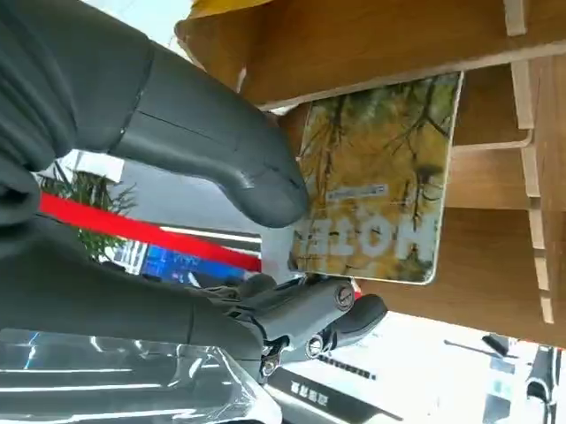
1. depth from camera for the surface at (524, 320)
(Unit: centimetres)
Estimated at 18.3 centimetres.
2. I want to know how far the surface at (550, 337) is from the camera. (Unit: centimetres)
17.3 centimetres, roughly.
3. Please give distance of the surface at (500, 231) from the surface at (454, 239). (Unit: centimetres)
2.7 centimetres or so.
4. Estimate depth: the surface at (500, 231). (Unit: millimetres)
That's 214 millimetres.
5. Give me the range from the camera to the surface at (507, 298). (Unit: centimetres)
Looks like 19.4 centimetres.
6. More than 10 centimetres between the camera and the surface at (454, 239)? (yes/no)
yes
